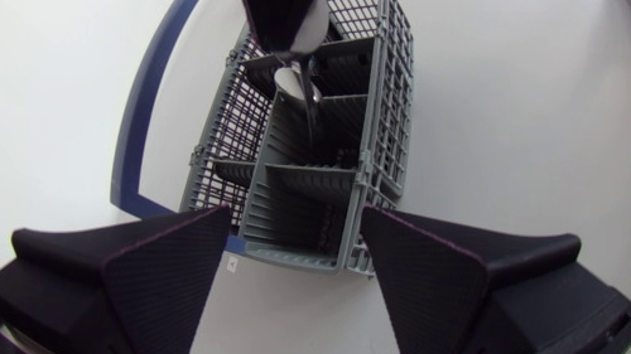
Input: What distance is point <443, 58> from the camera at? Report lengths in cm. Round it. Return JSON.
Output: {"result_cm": 27}
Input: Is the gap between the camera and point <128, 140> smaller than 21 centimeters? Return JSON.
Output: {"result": true}
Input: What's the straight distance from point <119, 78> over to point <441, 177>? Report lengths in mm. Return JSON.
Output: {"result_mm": 625}
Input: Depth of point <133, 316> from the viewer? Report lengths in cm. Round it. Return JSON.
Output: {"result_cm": 4}
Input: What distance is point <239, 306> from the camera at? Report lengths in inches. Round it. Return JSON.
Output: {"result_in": 12}
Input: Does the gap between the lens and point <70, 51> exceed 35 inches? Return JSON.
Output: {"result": false}
